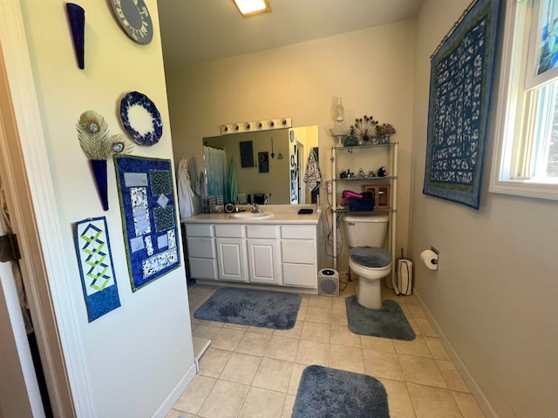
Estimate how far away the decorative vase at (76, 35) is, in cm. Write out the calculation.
Endpoints: (69, 2), (83, 69)
Physical span ≈ 25.6 cm
Span in pixels = √((83 − 69)² + (69 − 2)²) = 68 px
Focal length ≈ 220 px
Distance = focal length × physical span / span in pixels = 220 × 25.6 / 68 = 82.8 cm
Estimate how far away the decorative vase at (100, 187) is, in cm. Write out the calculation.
Endpoints: (101, 159), (103, 210)
Physical span ≈ 20.9 cm
Span in pixels = √((103 − 101)² + (210 − 159)²) = 51 px
Distance = focal length × physical span / span in pixels = 220 × 20.9 / 51 = 90.2 cm
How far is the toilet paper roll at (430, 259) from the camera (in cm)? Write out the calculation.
Endpoints: (430, 249), (430, 270)
Physical span ≈ 16.9 cm
Span in pixels = 270 − 249 = 21 px
Distance = focal length × physical span / span in pixels = 220 × 16.9 / 21 = 177.0 cm
